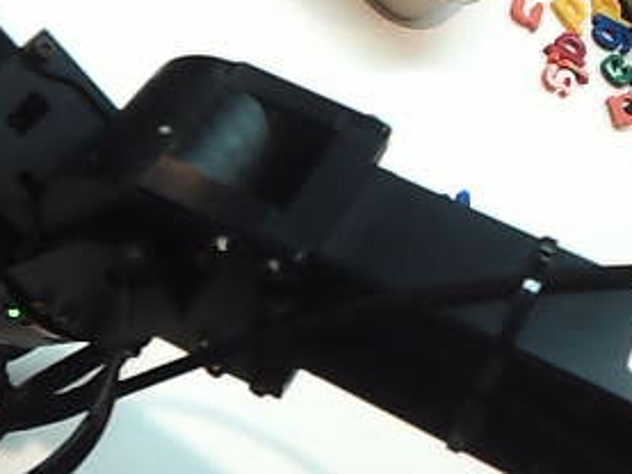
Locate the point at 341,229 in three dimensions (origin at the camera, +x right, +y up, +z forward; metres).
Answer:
(0.006, 0.002, 0.230)

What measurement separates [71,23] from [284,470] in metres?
0.26

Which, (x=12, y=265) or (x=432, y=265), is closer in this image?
(x=432, y=265)

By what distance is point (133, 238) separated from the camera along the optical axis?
0.23m

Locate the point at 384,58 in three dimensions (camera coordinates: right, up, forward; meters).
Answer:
(0.042, 0.111, 0.646)

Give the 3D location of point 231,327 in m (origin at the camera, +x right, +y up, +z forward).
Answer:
(-0.019, -0.021, 0.235)

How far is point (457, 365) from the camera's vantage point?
22.4 cm

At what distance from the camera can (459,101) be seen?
662 millimetres

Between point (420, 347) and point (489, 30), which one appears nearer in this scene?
point (420, 347)

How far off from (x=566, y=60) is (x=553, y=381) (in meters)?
0.54

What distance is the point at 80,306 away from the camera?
24.6cm

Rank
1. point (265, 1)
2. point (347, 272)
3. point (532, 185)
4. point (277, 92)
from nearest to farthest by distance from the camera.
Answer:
1. point (347, 272)
2. point (277, 92)
3. point (265, 1)
4. point (532, 185)

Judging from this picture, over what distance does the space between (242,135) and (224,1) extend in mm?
386

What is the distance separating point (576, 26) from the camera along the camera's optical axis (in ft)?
2.41

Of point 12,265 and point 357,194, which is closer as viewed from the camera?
point 357,194

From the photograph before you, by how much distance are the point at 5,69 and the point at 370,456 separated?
334 millimetres

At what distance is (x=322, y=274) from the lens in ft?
0.74

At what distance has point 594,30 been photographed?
0.74 meters

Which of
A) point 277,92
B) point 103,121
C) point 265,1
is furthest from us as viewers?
point 265,1

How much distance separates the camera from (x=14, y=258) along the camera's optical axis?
0.26 meters

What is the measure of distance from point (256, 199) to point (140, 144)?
0.03m

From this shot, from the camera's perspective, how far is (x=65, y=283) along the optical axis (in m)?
0.24
